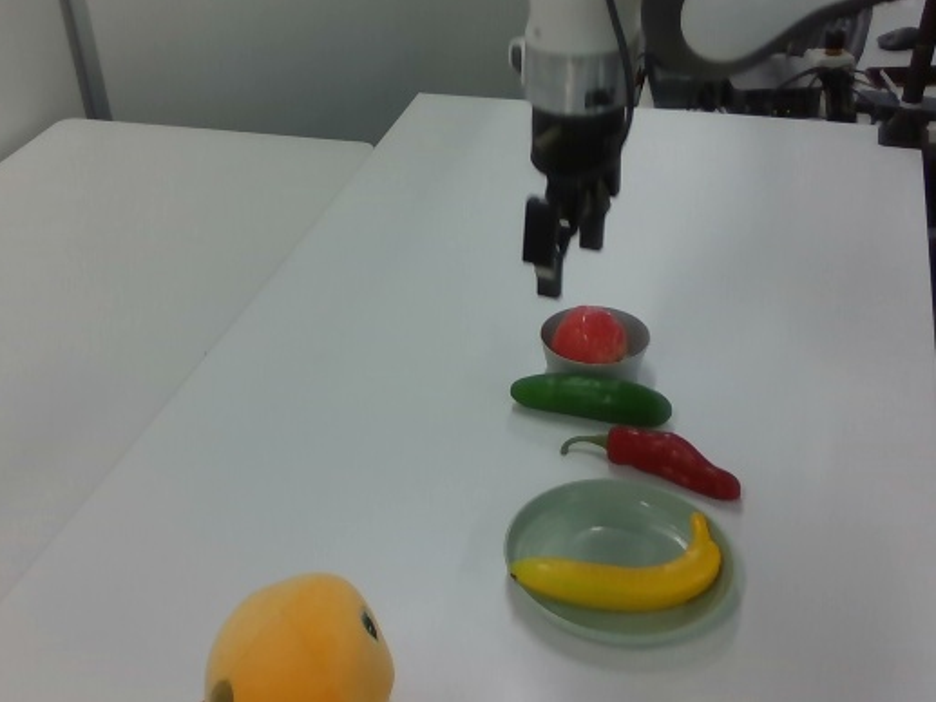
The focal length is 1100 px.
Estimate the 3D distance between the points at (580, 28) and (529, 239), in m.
0.174
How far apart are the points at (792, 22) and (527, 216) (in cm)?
25.2
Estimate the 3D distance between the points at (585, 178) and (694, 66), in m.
0.191
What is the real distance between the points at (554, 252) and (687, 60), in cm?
21.1
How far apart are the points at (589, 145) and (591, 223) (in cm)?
13.6
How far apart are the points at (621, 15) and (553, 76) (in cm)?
6.6
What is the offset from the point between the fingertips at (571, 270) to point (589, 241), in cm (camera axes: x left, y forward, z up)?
-2.1, 2.4, 3.0
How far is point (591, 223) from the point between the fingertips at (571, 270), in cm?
5.0
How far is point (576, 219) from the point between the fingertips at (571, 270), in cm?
8.1
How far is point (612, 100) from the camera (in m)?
0.865
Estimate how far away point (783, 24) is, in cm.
73.1
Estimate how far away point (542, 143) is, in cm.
90.6
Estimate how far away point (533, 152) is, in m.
0.924
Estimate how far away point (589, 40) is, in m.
0.832
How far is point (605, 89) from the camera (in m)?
0.856
